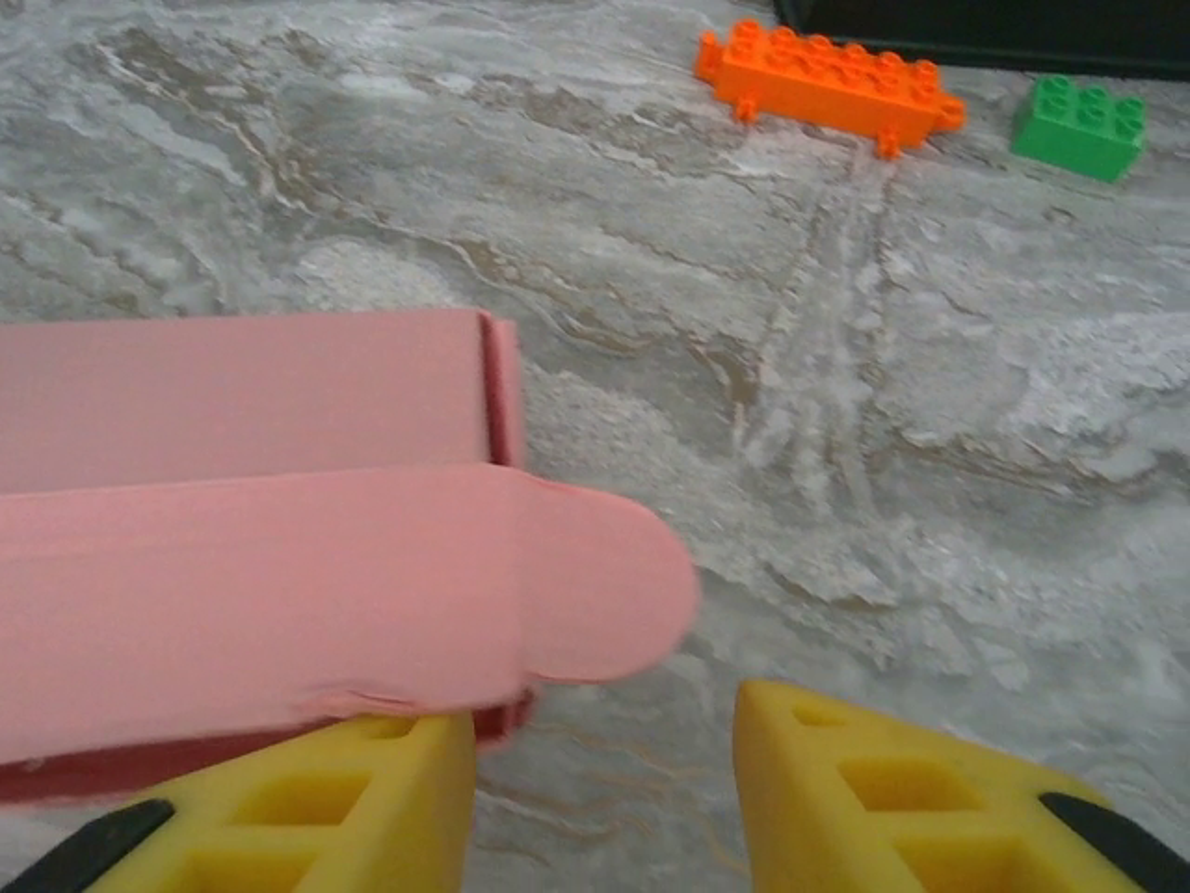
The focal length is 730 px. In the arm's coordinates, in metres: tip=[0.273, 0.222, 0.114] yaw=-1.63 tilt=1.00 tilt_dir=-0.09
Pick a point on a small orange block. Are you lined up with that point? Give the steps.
Small orange block: at (885, 97)
Where the gripper would land if lowered vertically: (583, 805)
Offset right in the picture ≈ 0.128 m
Offset up in the picture ≈ 0.269 m
Picture right, in the arm's axes = (cos(yaw), sin(yaw)) = (cos(-1.63), sin(-1.63)) = (-0.059, -0.998)
Picture up, in the arm's axes = (-sin(yaw), cos(yaw)) = (0.998, -0.059)
Move = offset right · picture right + offset up · picture up = 0.128 · (-0.059, -0.998) + 0.269 · (0.998, -0.059) = (0.261, -0.144) m
Goal = tip + move = (0.273, 0.222) + (0.261, -0.144) = (0.534, 0.078) m
Distance to move = √(0.261² + (-0.144)²) = 0.298 m
Lined up (within 0.02 m)? 0.298 ≥ 0.02, so no
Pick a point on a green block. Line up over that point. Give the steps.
Green block: at (1084, 131)
Where the gripper would land if lowered vertically: (583, 805)
Offset right in the picture ≈ 0.216 m
Offset up in the picture ≈ 0.259 m
Picture right, in the arm's axes = (cos(yaw), sin(yaw)) = (cos(-1.63), sin(-1.63)) = (-0.059, -0.998)
Picture up, in the arm's axes = (-sin(yaw), cos(yaw)) = (0.998, -0.059)
Move = offset right · picture right + offset up · picture up = 0.216 · (-0.059, -0.998) + 0.259 · (0.998, -0.059) = (0.246, -0.231) m
Goal = tip + move = (0.273, 0.222) + (0.246, -0.231) = (0.519, -0.009) m
Distance to move = √(0.246² + (-0.231)²) = 0.337 m
Lined up already (within 0.02 m)? 0.337 ≥ 0.02, so no
